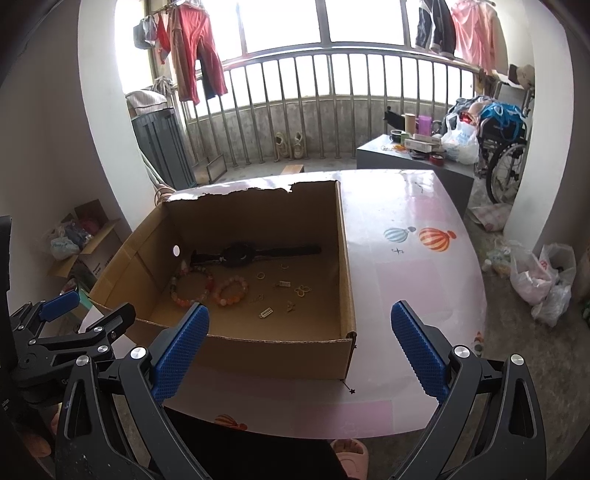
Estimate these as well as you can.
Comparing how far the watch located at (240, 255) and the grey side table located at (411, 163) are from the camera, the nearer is the watch.
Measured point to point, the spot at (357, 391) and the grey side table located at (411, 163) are 0.91 meters apart.
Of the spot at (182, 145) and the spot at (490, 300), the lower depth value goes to the spot at (490, 300).
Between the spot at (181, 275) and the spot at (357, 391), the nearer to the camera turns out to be the spot at (357, 391).
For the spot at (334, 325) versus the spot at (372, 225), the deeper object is the spot at (372, 225).
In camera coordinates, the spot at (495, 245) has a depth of 0.98 meters.
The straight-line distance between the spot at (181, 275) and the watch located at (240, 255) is 0.12 meters.
